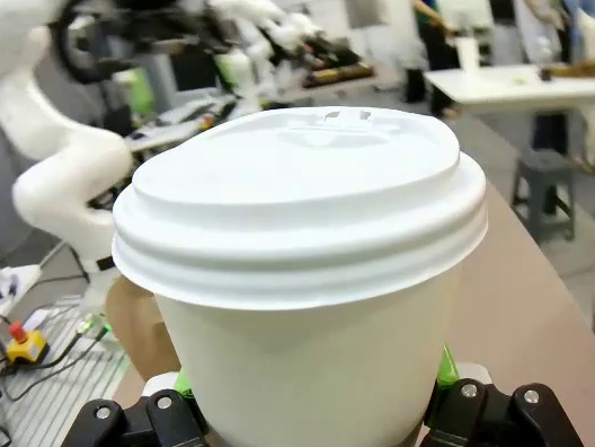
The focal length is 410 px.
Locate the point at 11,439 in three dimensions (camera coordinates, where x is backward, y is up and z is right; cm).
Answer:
(-56.7, -40.9, -54.5)

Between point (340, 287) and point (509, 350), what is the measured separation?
42.7 cm

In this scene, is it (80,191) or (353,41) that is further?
(353,41)

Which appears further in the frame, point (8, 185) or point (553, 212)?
point (8, 185)

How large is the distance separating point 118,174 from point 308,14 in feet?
19.476

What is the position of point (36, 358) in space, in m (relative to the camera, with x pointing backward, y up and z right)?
(-0.737, -0.292, -0.571)

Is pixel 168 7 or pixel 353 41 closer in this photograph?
pixel 168 7

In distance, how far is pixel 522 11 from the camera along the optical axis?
233.9 cm

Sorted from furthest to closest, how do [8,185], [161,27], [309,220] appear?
[8,185]
[161,27]
[309,220]

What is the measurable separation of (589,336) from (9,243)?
385.0cm

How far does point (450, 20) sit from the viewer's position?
163.52 inches

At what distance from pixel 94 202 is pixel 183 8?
485 millimetres

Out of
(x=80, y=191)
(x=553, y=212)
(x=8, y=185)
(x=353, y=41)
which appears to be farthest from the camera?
(x=353, y=41)

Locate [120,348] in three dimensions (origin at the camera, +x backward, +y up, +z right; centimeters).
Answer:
(-76.8, -25.6, -36.7)

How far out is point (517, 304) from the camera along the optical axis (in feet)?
1.490

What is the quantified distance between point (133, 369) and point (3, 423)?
1.350 feet

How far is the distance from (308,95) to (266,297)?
77.71 inches

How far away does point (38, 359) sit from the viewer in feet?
2.470

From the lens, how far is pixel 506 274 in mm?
508

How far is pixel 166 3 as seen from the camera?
13.83 inches

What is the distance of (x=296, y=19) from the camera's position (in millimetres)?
2082

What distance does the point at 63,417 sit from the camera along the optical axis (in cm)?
62.0

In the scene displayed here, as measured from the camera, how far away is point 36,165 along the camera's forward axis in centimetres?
61.7
